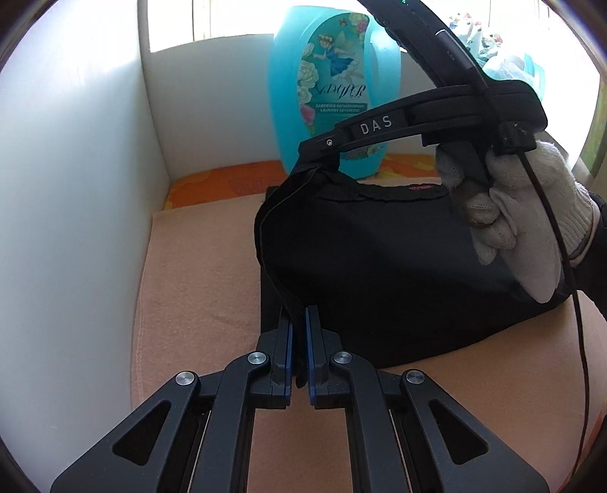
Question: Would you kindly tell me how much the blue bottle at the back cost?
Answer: I'm sorry, but I can't tell its price from the photo.

Question: I'd like the distance from the camera to the blue detergent bottle at [334, 87].
Answer: 21.1 cm.

Question: Which is farther out, the point at [226, 148] or the black pants at [379, 273]?
Answer: The point at [226, 148].

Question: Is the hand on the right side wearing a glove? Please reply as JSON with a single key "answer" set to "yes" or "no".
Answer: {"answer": "yes"}

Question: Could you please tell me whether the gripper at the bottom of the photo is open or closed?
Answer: It is nearly closed, with only a narrow gap between its tips.

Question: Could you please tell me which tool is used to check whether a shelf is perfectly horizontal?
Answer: A spirit level

